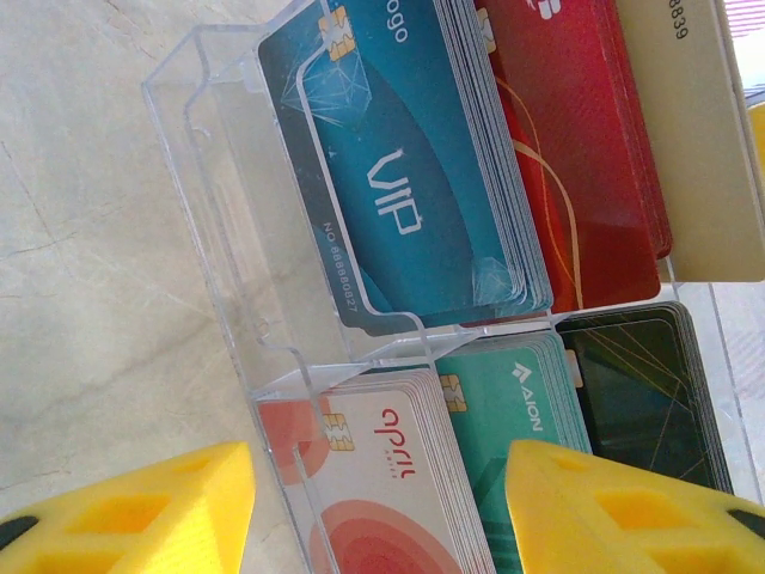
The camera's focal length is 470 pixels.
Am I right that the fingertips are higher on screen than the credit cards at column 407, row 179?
no

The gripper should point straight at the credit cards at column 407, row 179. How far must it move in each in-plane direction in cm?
0.7 right, 4.5 up

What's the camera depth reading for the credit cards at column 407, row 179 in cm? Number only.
12.0

